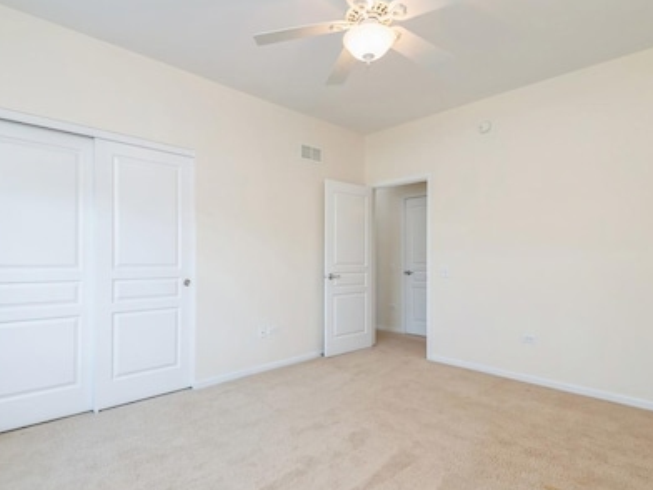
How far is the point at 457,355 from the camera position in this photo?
420 cm

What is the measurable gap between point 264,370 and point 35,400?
1.91 metres

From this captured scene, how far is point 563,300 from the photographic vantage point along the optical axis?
3527 mm

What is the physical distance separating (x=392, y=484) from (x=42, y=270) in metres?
2.66

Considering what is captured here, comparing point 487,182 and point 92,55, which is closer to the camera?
point 92,55

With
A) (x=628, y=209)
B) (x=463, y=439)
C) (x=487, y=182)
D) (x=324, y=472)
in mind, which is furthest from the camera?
(x=487, y=182)

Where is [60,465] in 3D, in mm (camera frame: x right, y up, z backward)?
(-1515, -1259, -2108)

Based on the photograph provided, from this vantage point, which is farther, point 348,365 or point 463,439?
point 348,365

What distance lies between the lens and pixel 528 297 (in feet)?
12.3

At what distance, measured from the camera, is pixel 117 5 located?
8.32ft

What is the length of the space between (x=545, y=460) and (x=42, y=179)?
373 centimetres

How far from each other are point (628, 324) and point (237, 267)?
3.39m

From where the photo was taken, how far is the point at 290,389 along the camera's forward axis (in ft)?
11.1

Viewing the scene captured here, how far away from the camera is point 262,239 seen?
3.98m

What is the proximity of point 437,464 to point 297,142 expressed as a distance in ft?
11.0

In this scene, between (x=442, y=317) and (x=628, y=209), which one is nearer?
(x=628, y=209)

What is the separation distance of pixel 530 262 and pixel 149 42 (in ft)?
12.4

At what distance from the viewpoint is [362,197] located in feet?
16.4

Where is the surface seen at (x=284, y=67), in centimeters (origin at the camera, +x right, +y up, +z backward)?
(-37, 149, -331)

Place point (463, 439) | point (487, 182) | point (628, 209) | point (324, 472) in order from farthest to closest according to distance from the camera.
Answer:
1. point (487, 182)
2. point (628, 209)
3. point (463, 439)
4. point (324, 472)

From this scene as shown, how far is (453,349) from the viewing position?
13.9 ft

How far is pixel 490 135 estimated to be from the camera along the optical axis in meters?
4.04

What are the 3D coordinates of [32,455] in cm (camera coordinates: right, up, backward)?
(-175, -126, -220)
